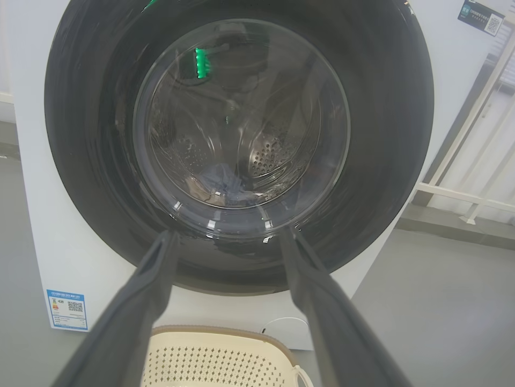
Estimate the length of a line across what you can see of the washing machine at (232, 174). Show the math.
True size ≈ 55.0 cm
Opposite edges: (23, 174), (421, 174)
Size in the image = 421 - 23 = 398 px
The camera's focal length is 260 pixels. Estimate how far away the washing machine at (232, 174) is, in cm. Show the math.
Distance from the camera = focal length × true size / size in the image = 260 × 55.0 / 398 = 35.9 cm
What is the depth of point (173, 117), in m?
0.353
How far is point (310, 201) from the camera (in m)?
0.406
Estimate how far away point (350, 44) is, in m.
0.286
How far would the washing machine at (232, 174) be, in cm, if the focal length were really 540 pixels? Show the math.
Distance from the camera = focal length × true size / size in the image = 540 × 55.0 / 398 = 74.6 cm
